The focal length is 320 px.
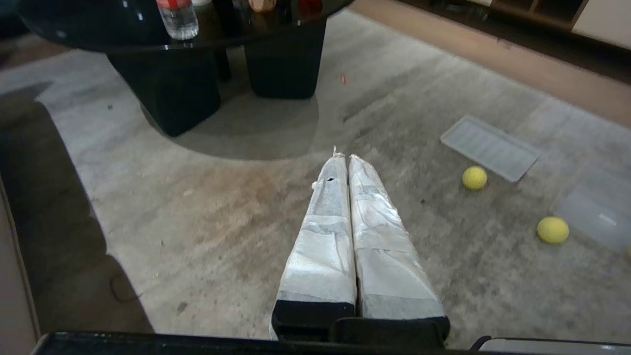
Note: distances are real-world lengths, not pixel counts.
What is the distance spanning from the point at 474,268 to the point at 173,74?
38.93 inches

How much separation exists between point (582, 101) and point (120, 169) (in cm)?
169.6

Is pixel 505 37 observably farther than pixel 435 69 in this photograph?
Yes

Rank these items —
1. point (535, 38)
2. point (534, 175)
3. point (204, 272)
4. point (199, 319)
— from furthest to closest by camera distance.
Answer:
point (535, 38) → point (534, 175) → point (204, 272) → point (199, 319)

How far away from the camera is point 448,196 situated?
3.036 ft

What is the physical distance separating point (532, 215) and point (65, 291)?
1.223m

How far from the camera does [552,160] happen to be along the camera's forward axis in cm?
101.0

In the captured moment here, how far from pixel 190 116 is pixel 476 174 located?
93.4 centimetres

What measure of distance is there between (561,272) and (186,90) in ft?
3.821

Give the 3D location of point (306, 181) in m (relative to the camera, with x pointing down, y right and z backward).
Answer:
(0.000, -0.023, -0.974)

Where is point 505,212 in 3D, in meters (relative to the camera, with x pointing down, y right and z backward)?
(0.087, 0.533, -0.886)

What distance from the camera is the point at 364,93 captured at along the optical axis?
1.257 meters

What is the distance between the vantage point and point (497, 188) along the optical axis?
940 millimetres

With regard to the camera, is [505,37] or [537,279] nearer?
[537,279]

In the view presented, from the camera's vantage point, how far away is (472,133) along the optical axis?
1.094 meters

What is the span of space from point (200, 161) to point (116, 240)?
328 millimetres

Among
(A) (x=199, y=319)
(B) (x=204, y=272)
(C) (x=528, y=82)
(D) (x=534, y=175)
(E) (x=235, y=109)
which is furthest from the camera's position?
(C) (x=528, y=82)

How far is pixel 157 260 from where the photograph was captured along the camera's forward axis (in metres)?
0.819

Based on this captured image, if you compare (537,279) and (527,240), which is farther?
(527,240)

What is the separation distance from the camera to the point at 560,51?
147.1 centimetres

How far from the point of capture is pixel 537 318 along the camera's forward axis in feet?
2.324

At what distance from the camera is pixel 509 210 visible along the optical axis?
0.891 meters

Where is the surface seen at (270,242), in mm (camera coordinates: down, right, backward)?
(161, -116, -839)
